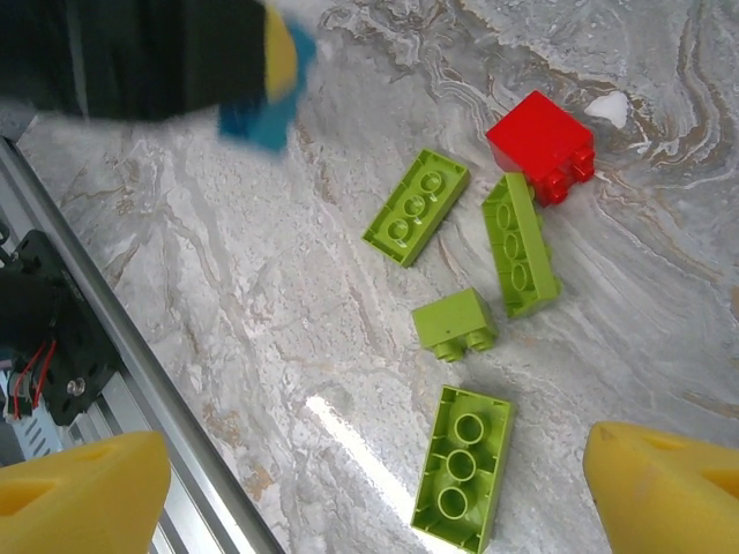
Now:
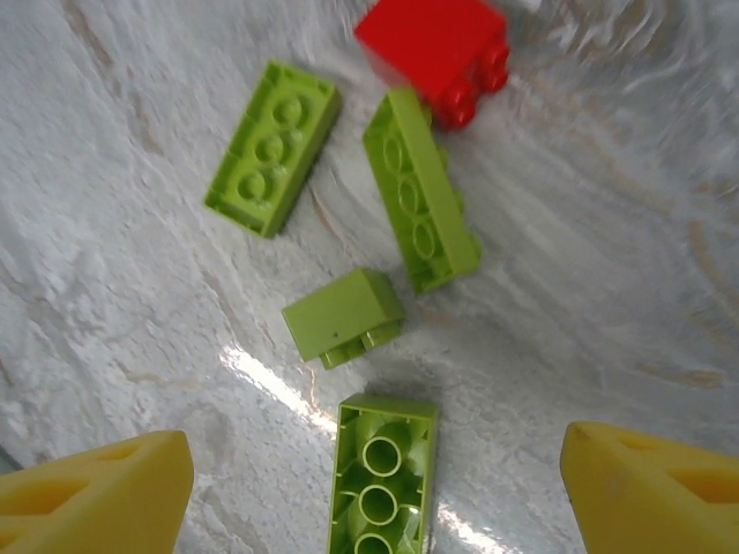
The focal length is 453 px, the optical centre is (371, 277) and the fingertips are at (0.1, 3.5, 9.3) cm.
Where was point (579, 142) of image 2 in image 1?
[646, 222]
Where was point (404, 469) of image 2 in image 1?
[484, 448]
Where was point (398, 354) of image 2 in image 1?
[489, 363]
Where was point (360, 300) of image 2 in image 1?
[469, 309]
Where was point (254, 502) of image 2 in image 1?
[360, 464]
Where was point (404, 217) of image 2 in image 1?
[506, 260]
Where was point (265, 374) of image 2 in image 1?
[384, 366]
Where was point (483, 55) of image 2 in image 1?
[575, 155]
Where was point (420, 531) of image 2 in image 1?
[492, 488]
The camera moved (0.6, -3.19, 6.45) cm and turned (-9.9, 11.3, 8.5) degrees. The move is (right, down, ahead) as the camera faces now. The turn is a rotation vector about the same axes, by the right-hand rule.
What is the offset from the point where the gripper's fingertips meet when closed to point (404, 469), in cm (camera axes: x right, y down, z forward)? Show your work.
Same point in image 1: (484, 448)
Lens distortion: small
With the camera's turn undone = (484, 448) rotated by (9.9, -11.3, -8.5) degrees = (406, 349)
Shift in y = 349 - 469 = -120 px
Pixels from centre = 349 - 277 = 72 px
Depth = (focal length × move down - pixels from centre × move ahead) / shift = (453 × (-3.19) - 72 × 6.45) / (-120) = (-1445.07 - 464.4) / (-120) = -1909.47 / (-120) = 15.9 cm
Right of the camera = (x - centre x) × depth / focal length = (404 - 371) × 15.9 / 453 = 1.2 cm
Down from the camera = (y - centre y) × depth / focal length = (469 - 277) × 15.9 / 453 = 6.7 cm
Offset = (right, down, depth) - fingertips = (1.2, 6.7, 15.9) - (0.1, 3.5, 9.3) = (1.1, 3.2, 6.6) cm
Is that point where the fingertips would close? no
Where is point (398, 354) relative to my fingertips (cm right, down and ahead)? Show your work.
Same point in image 1: (489, 363)
Lens distortion: small
With the camera's turn undone = (489, 363) rotated by (9.9, -11.3, -8.5) degrees = (401, 271)
Shift in y = 271 - 354 = -83 px
Pixels from centre = 271 - 277 = -6 px
Depth = (focal length × move down - pixels from centre × move ahead) / shift = (453 × (-3.19) - (-6) × 6.45) / (-83) = (-1445.07 - (-38.7)) / (-83) = -1406.37 / (-83) = 16.9 cm
Right of the camera = (x - centre x) × depth / focal length = (398 - 371) × 16.9 / 453 = 1.0 cm
Down from the camera = (y - centre y) × depth / focal length = (354 - 277) × 16.9 / 453 = 2.9 cm
Offset = (right, down, depth) - fingertips = (1.0, 2.9, 16.9) - (0.1, 3.5, 9.3) = (0.9, -0.6, 7.6) cm
Is that point where the fingertips would close? no
